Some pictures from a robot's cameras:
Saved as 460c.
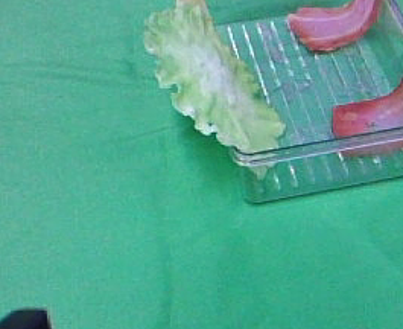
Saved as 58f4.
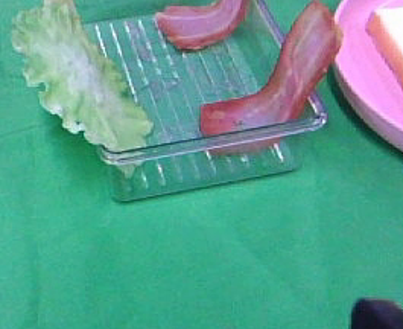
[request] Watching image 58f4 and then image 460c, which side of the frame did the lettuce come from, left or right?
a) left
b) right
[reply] a)
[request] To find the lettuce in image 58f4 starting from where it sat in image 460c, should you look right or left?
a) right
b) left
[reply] b)
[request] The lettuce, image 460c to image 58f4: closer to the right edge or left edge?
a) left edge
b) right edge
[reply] a)
